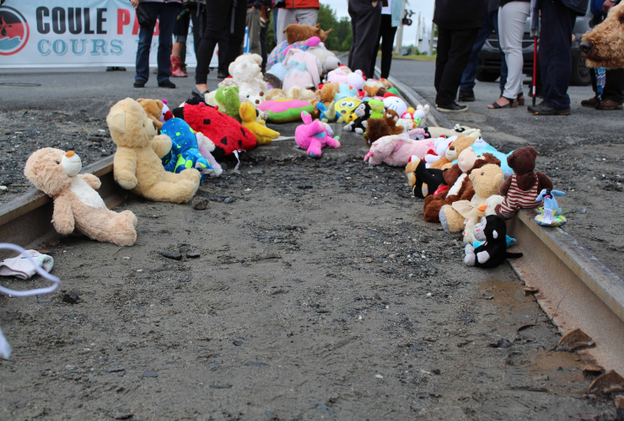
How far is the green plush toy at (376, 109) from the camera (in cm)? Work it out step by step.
Edges: (375, 98), (375, 118)
Physical size ≈ 22.0 cm
Apparent size = 118 − 98 = 20 px
Focal length ≈ 520 px
Distance = focal length × physical size ÷ apparent size = 520 × 22.0 ÷ 20 = 572.0 cm
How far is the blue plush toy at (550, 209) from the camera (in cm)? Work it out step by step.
Edges: (550, 190), (550, 226)
Physical size ≈ 17.3 cm
Apparent size = 226 − 190 = 36 px
Distance = focal length × physical size ÷ apparent size = 520 × 17.3 ÷ 36 = 249.9 cm
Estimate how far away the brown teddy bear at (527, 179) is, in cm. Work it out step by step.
Edges: (531, 147), (505, 219)
Physical size ≈ 40.3 cm
Apparent size = √((531 − 505)² + (219 − 147)²) = 77 px
Distance = focal length × physical size ÷ apparent size = 520 × 40.3 ÷ 77 = 272.2 cm
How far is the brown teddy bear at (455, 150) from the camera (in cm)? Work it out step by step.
Edges: (429, 167), (475, 138)
Physical size ≈ 37.8 cm
Apparent size = √((475 − 429)² + (167 − 138)²) = 54 px
Distance = focal length × physical size ÷ apparent size = 520 × 37.8 ÷ 54 = 364.0 cm
